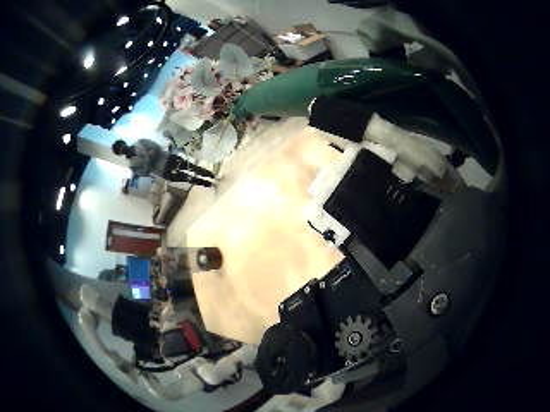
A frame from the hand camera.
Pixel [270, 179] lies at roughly 20.2 inches from the camera.
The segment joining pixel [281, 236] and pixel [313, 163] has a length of 10.7 inches.
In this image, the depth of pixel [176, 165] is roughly 55.6 inches.
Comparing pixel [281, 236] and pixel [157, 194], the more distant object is pixel [157, 194].
